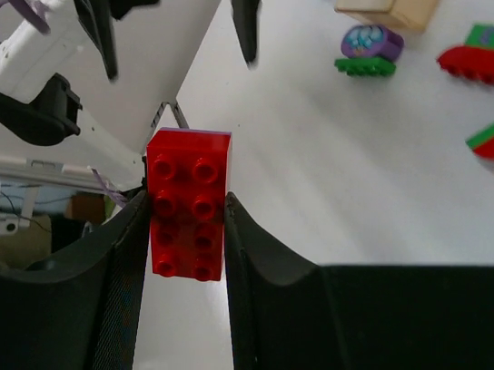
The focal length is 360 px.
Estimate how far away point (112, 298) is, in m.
0.085
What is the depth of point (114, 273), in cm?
8.8
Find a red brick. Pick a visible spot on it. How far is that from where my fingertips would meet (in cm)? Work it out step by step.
Where the fingertips would meet: pixel (188, 197), depth ~ 14.9 cm
Red brick: pixel (188, 202), depth ~ 14.2 cm
Forward = object depth - fingertip depth = 14.2 - 14.9 = -0.7 cm
Right of the fingertips ~ 0.0 cm
Down from the fingertips ~ 0.1 cm
Distance = sqrt(forward**2 + right**2 + down**2) = sqrt((-0.7)**2 + 0.0**2 + 0.1**2) = 0.7 cm
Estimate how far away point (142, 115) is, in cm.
102.1
